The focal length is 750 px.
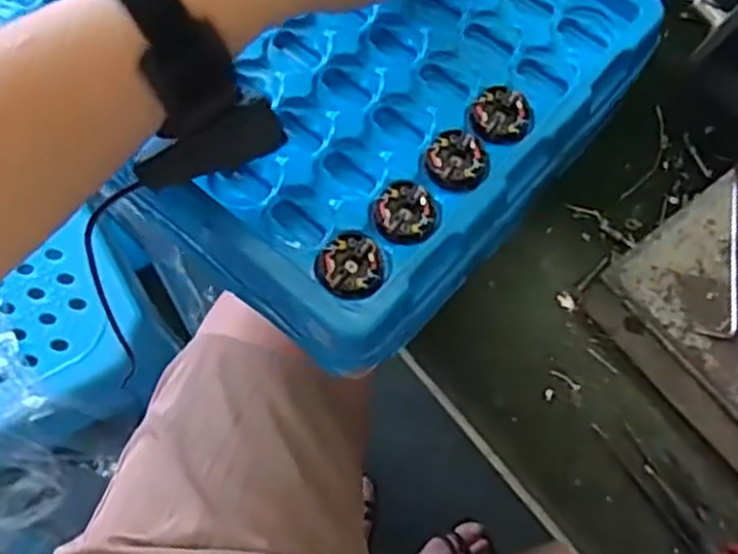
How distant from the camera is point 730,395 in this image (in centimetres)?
36.3

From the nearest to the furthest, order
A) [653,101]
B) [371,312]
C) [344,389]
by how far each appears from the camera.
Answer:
[371,312] < [653,101] < [344,389]

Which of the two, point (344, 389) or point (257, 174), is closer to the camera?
point (257, 174)

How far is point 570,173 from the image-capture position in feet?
1.522

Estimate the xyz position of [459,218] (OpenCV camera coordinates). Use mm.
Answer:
(45, -29, 370)

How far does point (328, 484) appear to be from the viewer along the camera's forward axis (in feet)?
1.806

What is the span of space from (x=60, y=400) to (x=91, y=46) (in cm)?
49.0

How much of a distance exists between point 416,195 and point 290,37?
12.7 centimetres

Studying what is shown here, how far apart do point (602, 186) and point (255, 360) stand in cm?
27.1

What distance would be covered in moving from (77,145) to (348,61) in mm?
166

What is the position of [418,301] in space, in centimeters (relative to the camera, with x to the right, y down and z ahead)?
(2.5, 1.2, 37.5)

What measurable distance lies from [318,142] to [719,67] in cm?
22.6

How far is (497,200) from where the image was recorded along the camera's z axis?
0.381 metres

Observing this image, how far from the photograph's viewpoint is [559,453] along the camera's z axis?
40.1cm

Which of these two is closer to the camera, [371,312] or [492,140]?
[371,312]

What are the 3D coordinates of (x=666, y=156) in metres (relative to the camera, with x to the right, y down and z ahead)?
(0.188, -0.077, 0.475)

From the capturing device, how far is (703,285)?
385 millimetres

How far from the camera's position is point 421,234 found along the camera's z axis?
1.232 ft

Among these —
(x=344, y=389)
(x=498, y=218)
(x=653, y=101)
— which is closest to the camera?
(x=498, y=218)

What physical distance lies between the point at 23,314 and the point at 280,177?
1.497ft

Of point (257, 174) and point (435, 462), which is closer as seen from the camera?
point (257, 174)

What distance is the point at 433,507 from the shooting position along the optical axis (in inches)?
41.96

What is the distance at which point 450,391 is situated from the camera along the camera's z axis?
1.367 feet
